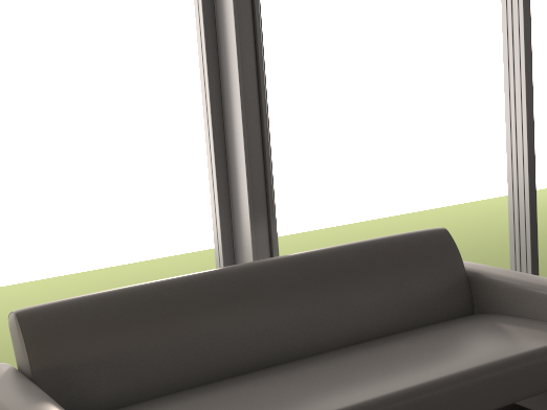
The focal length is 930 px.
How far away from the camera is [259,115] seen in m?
3.76

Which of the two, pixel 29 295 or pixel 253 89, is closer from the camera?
pixel 253 89

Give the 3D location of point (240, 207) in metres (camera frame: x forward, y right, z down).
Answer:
(3.81, -0.13, 0.01)

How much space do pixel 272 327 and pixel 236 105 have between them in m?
0.95

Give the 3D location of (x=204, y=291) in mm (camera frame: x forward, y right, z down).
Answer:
(3236, -236, 300)

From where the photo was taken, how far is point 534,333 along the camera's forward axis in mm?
3272

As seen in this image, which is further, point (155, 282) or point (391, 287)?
point (391, 287)

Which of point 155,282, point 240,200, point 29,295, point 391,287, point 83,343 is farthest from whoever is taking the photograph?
point 29,295

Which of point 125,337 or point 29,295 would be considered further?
point 29,295

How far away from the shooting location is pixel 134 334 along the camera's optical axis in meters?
3.07

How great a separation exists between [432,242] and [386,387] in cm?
105

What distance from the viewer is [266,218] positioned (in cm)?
382

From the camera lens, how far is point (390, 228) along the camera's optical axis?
7.81m

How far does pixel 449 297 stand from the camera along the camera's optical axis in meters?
3.70

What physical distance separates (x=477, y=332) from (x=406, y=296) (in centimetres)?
35

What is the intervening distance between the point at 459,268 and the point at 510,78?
1350 millimetres

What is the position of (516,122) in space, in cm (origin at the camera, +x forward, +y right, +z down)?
(468, 124, -42)

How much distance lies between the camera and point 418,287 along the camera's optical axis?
3638mm

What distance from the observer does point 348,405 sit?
2729 millimetres

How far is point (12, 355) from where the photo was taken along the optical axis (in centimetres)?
499

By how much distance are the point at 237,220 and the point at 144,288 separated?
2.54ft

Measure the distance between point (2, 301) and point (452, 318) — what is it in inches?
140

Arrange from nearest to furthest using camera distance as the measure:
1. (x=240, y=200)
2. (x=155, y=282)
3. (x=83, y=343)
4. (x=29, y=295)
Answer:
1. (x=83, y=343)
2. (x=155, y=282)
3. (x=240, y=200)
4. (x=29, y=295)
